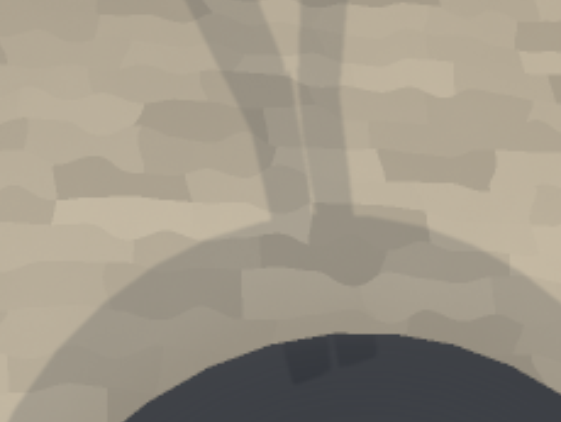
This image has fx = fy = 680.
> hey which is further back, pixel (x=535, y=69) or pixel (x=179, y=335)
pixel (x=535, y=69)
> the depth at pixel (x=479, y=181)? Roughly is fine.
18 cm
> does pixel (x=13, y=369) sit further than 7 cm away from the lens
yes
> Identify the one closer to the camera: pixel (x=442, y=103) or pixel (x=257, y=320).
pixel (x=257, y=320)
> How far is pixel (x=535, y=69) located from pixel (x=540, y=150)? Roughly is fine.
3 cm
